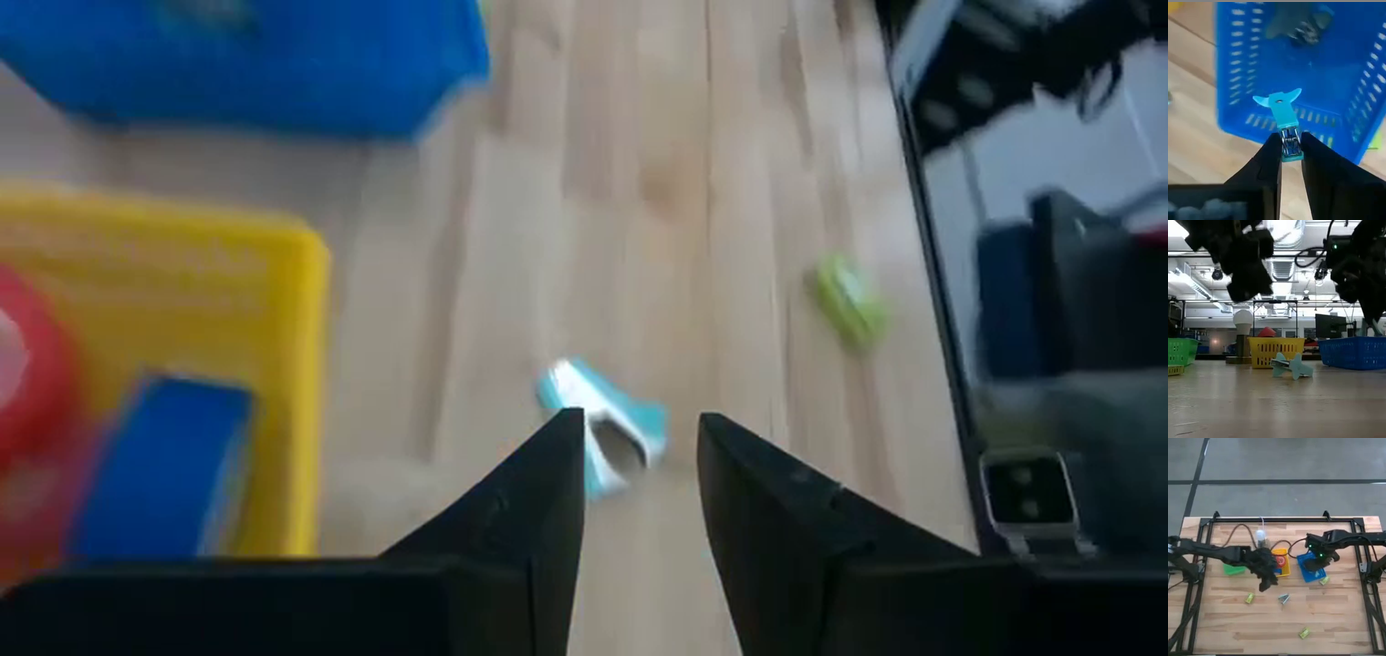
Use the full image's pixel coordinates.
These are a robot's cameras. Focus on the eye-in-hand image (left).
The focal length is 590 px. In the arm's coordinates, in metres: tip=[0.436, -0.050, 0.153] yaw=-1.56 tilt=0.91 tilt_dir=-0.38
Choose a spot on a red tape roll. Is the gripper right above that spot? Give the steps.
Red tape roll: at (28, 401)
Where the gripper would land: (460, 534)
Offset right in the image ≈ -0.118 m
Offset up in the image ≈ 0.015 m
Image right, in the arm's axes = (cos(yaw), sin(yaw)) = (cos(-1.56), sin(-1.56)) = (0.011, -1.000)
Image up, in the arm's axes = (-sin(yaw), cos(yaw)) = (1.000, 0.011)
Move = offset right × image right + offset up × image up = -0.118 × (0.011, -1.000) + 0.015 × (1.000, 0.011) = (0.014, 0.118) m
New position = tip + move = (0.436, -0.050) + (0.014, 0.118) = (0.450, 0.068) m
Length of the move = √(0.014² + 0.118²) = 0.119 m
Lined up (within 0.02 m)? 0.119 ≥ 0.02, so no
